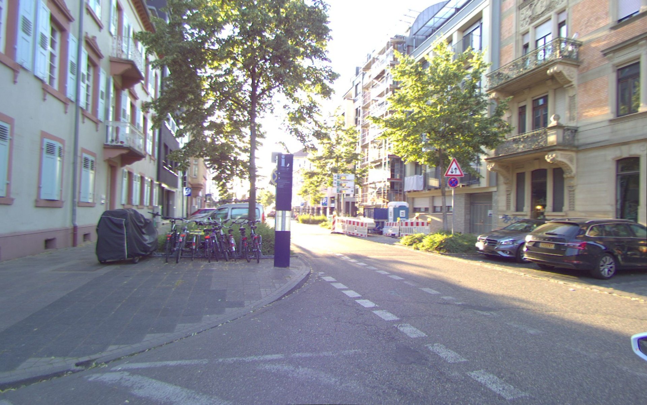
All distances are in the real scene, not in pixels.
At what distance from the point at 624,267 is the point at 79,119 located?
16.8 m

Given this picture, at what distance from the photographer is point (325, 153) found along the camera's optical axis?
29.9 metres

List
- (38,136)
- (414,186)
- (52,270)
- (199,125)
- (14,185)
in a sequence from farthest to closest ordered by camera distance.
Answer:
(414,186) → (199,125) → (38,136) → (14,185) → (52,270)

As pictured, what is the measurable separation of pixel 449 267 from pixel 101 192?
13461 mm

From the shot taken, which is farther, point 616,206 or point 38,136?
point 616,206

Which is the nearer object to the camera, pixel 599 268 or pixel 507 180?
pixel 599 268

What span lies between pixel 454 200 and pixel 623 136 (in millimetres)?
10578

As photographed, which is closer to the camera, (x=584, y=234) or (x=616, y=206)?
(x=584, y=234)

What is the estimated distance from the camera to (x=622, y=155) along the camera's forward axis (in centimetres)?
1352

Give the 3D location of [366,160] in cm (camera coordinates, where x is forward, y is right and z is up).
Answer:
(3344, 405, 430)

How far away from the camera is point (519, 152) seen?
16.5m

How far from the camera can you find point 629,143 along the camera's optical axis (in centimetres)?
1313

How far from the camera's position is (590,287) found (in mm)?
7452

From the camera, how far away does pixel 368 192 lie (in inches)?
1372

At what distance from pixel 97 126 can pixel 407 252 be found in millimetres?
12872

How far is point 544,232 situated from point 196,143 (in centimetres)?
1148

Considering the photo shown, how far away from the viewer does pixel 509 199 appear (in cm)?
1865

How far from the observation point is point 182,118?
1291cm

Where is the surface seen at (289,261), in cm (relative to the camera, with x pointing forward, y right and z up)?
(960, -105, -156)

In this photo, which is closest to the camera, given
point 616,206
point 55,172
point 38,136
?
point 38,136

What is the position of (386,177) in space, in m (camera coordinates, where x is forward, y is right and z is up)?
(29.18, 5.34, 2.31)

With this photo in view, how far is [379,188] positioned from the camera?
3235cm

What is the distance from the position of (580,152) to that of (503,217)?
17.2 feet
